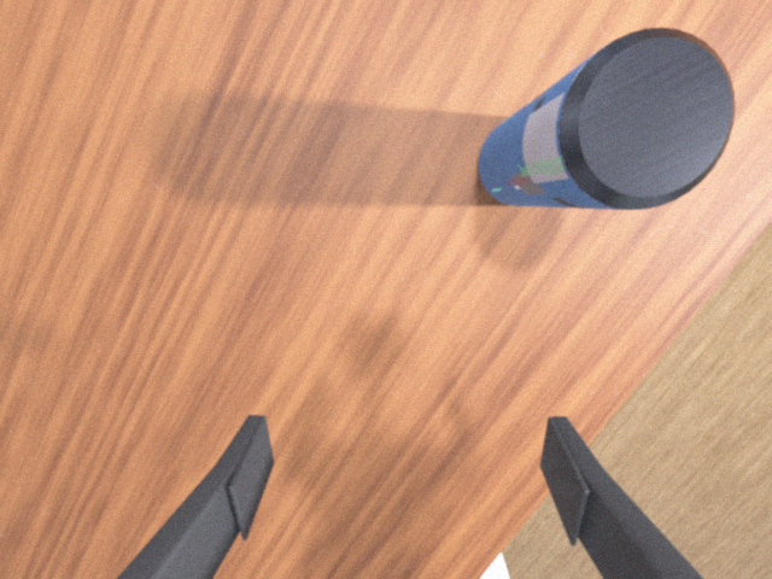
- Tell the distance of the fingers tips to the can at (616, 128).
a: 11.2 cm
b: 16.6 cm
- a
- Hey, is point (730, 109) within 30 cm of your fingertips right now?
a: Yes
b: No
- a
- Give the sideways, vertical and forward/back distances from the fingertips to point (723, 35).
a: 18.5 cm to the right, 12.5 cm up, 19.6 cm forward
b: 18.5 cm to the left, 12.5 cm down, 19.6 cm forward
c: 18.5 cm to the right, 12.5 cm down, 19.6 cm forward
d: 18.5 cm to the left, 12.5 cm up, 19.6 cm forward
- a
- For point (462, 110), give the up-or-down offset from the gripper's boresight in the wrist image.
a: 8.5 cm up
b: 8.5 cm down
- a
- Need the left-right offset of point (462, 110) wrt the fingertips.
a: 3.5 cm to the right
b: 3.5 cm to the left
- a
